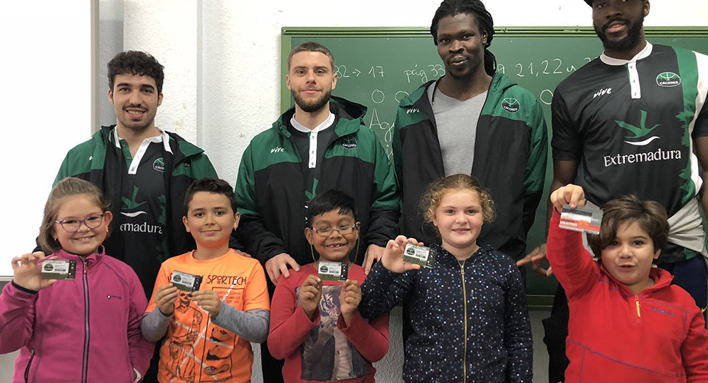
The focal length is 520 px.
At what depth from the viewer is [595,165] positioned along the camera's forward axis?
2308 millimetres

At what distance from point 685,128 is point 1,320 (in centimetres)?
285

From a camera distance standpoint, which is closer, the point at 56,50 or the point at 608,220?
the point at 608,220

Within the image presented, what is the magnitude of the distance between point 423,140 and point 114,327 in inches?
62.3

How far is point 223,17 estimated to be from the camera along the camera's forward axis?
3.50 meters

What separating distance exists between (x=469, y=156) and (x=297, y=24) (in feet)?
5.46

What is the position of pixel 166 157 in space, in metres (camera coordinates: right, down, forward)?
(-0.96, -0.17, 2.63)

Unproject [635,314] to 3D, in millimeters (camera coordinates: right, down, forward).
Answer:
(1063, 464, 1954)

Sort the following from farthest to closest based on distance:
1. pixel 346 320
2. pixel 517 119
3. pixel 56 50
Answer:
pixel 56 50 → pixel 517 119 → pixel 346 320

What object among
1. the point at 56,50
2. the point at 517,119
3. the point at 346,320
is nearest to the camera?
the point at 346,320

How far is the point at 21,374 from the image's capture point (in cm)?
203

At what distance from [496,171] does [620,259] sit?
2.14 ft

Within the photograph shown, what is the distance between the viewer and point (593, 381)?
6.48 feet

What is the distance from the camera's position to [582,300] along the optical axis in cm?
208

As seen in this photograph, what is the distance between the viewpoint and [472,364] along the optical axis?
6.45ft

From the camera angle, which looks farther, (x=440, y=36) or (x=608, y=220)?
(x=440, y=36)

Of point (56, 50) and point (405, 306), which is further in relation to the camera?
point (56, 50)

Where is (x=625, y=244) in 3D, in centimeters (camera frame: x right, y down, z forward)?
(105, 20, 199)

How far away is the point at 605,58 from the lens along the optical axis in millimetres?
2417

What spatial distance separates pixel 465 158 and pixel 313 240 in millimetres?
828

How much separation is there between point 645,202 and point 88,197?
227 centimetres

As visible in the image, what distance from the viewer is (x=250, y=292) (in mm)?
2236

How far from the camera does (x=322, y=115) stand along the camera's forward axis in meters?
2.64
